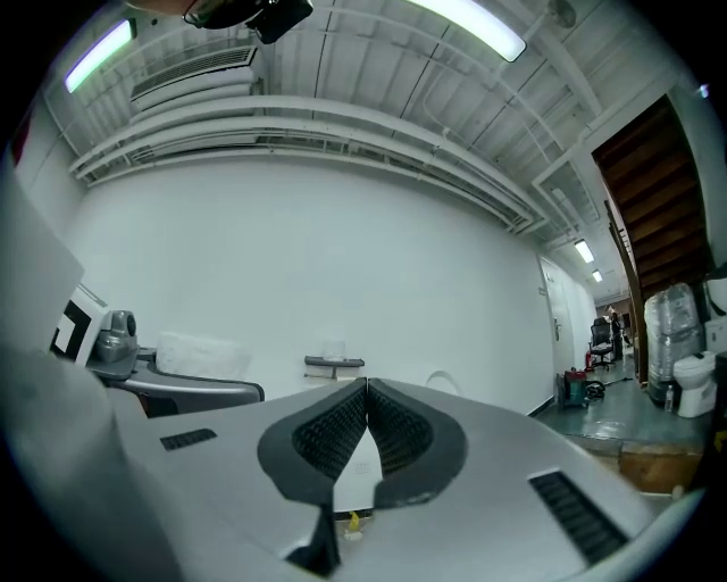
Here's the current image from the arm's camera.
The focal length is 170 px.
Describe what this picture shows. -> A fisheye view past a gripper's dark, ridged fingers shows a white-walled indoor space with pipes overhead, a toilet and a wrapped bundle on the right, and an office chair in the background.
What's the depth to the spot at (228, 324) in centimetres? Just the number. -> 77.2
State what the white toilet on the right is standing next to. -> The toilet is next to a tall bundle wrapped in clear plastic.
distance camera the point at (335, 365)
Give it in centimetres. Just the number. -> 80.0
Which is closer to where the photo was taken from, the spot at (314, 285) or the spot at (483, 252)? -> spot at (314, 285)
Of the spot at (298, 327) and the spot at (524, 330), which one is farther from the camera? -> spot at (524, 330)
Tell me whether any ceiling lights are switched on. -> Yes, they are on.
